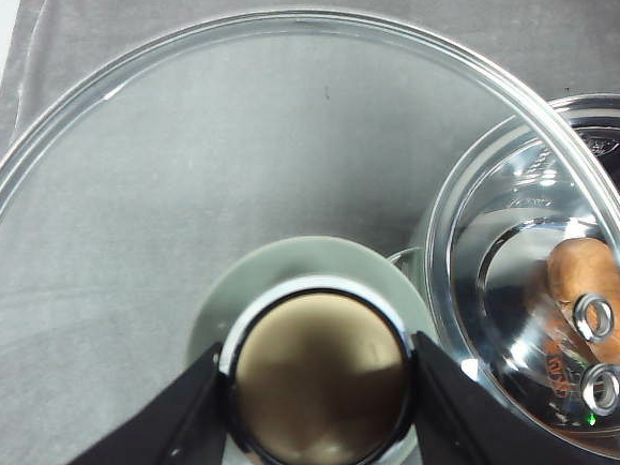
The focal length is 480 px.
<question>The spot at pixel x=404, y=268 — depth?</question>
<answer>33.8 cm.</answer>
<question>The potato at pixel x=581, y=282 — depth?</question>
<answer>33.2 cm.</answer>
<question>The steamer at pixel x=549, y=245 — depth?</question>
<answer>37.8 cm.</answer>
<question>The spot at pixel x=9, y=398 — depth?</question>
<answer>43.5 cm.</answer>
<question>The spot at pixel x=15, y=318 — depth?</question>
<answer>45.8 cm.</answer>
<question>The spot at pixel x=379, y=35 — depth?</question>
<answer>16.7 cm.</answer>
